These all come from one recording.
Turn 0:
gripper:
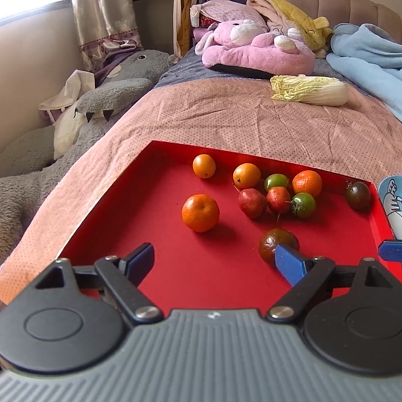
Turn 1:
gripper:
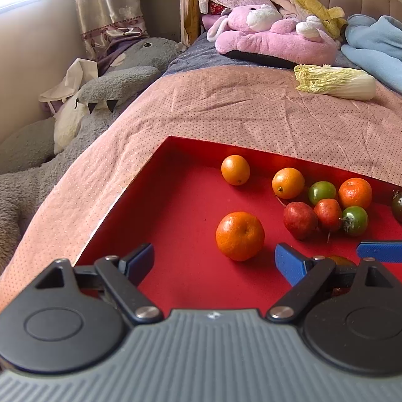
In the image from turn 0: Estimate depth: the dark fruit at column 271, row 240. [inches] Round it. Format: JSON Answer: {"result_in": 8}
